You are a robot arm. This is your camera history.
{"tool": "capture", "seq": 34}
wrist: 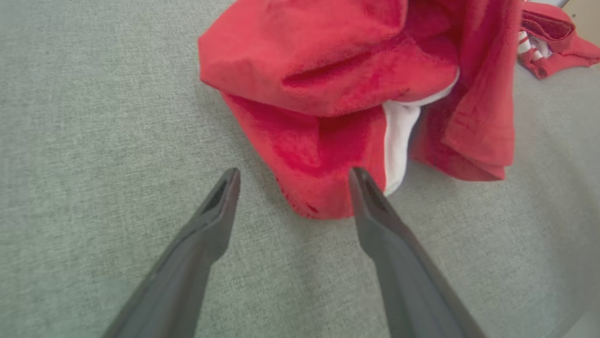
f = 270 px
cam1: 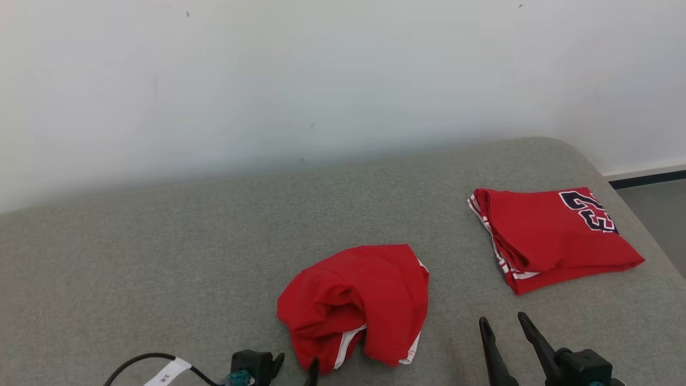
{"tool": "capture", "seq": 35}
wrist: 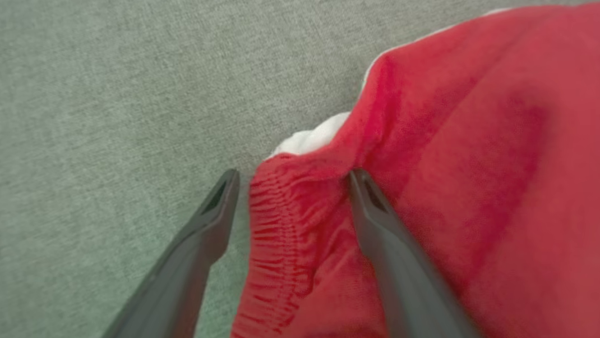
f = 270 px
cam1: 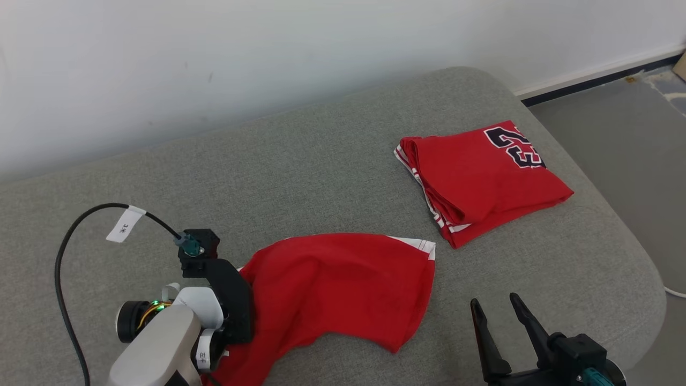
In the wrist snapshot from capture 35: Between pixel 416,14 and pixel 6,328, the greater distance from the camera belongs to pixel 416,14.
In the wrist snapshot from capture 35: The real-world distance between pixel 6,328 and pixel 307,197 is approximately 120 millimetres.
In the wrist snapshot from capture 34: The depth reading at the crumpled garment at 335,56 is 95 millimetres.
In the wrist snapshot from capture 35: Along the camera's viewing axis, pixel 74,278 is 93 millimetres out.
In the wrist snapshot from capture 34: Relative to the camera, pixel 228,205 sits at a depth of 91 millimetres.
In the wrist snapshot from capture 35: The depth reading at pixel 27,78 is 98 millimetres.
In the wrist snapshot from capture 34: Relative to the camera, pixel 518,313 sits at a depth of 155 millimetres.
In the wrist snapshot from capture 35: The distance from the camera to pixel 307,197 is 101 millimetres.
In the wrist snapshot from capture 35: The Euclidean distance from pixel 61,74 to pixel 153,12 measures 45 millimetres.
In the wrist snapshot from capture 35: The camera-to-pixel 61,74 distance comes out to 100 millimetres.
